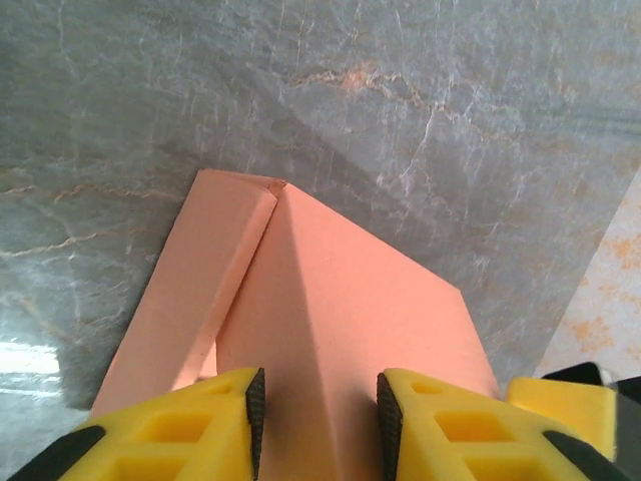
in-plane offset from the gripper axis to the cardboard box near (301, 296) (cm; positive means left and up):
[0.5, 1.8]
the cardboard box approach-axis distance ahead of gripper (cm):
1.2
